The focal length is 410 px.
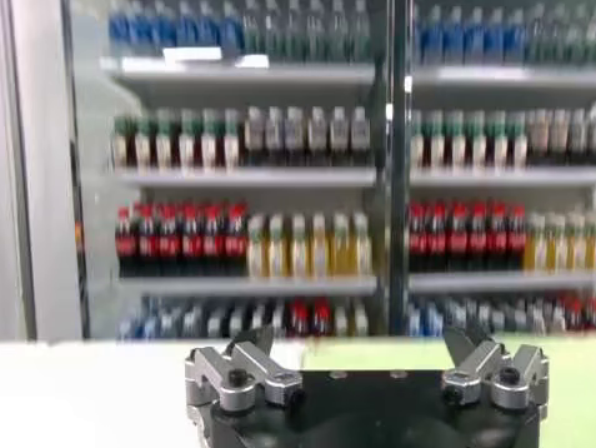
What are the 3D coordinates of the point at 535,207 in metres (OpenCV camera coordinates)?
(0.815, -0.058, 1.331)

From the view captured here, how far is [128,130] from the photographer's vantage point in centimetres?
121.6

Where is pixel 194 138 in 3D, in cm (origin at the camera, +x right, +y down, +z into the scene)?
(-29.5, -24.6, 122.0)

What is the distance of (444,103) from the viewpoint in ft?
4.264

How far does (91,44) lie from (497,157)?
145.2 cm

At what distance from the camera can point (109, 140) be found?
4.496ft

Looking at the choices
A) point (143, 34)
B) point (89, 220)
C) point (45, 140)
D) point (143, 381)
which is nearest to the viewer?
point (143, 381)

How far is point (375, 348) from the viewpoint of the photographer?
0.512m

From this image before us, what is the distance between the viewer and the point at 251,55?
1.226m

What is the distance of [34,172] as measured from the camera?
183.6cm

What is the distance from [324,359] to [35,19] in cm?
173.4

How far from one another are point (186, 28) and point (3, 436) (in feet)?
3.513

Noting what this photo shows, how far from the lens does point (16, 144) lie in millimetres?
1506

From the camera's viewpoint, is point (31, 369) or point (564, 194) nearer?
point (31, 369)

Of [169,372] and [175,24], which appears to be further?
[175,24]

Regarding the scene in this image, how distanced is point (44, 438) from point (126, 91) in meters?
1.207

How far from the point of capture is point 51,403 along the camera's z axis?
1.428ft

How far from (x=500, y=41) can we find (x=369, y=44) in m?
0.397

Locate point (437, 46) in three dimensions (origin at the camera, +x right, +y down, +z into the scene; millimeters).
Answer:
(418, -527, 1191)

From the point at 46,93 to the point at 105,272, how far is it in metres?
0.812

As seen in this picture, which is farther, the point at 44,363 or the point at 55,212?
the point at 55,212

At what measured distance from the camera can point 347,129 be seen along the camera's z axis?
4.265ft

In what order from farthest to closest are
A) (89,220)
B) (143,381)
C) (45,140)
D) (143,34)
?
1. (45,140)
2. (89,220)
3. (143,34)
4. (143,381)
